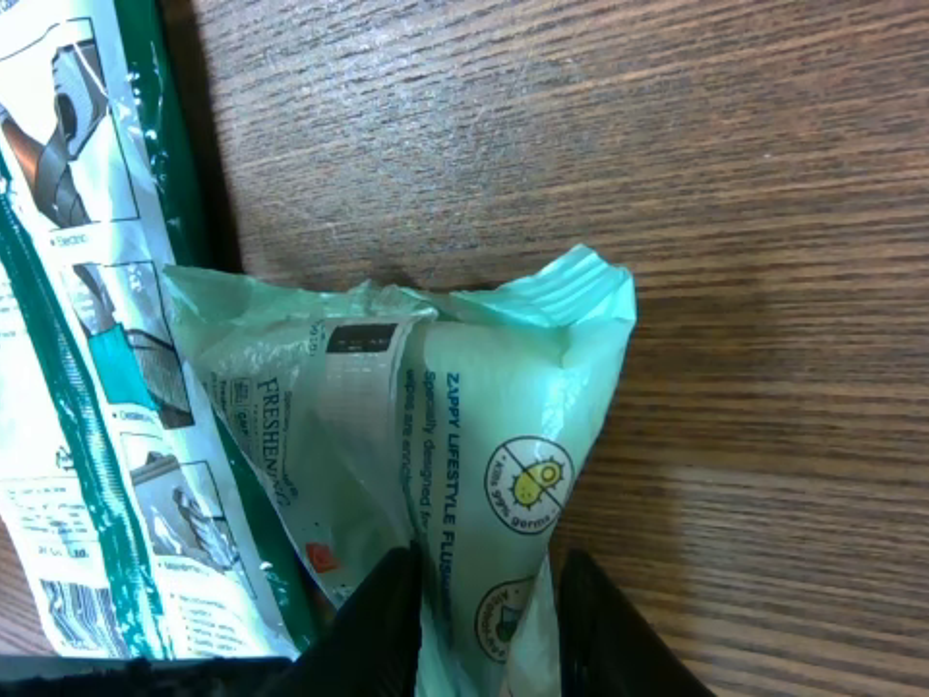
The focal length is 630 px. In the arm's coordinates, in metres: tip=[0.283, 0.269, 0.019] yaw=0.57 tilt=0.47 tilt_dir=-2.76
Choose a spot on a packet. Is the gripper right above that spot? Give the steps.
Packet: pixel (415, 423)
Going straight down, the gripper lands at: (487, 577)
Error right in the picture ≈ -0.008 m
Error up in the picture ≈ 0.026 m
Picture right, in the arm's axes = (cos(yaw), sin(yaw)) = (cos(0.57), sin(0.57)) = (0.842, 0.540)
Picture up, in the arm's axes = (-sin(yaw), cos(yaw)) = (-0.540, 0.842)
Move = error right × picture right + error up × picture up = -0.008 × (0.842, 0.540) + 0.026 × (-0.540, 0.842) = (-0.021, 0.018) m
Target = tip + move = (0.283, 0.269) + (-0.021, 0.018) = (0.262, 0.287) m
Distance to move = √((-0.021)² + 0.018²) = 0.028 m
Lined up (within 0.02 m)? 0.028 ≥ 0.02, so no
